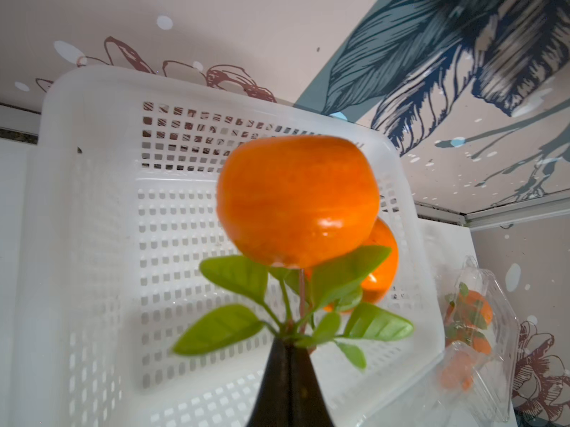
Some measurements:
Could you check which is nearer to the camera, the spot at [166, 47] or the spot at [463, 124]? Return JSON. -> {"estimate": "spot at [166, 47]"}
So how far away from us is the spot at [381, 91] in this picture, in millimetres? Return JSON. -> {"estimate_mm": 248}
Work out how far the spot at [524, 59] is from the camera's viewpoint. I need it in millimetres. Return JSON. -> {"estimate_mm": 219}
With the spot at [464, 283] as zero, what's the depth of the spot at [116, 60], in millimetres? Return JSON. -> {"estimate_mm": -259}
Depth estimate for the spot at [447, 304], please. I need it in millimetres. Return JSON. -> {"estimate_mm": 456}
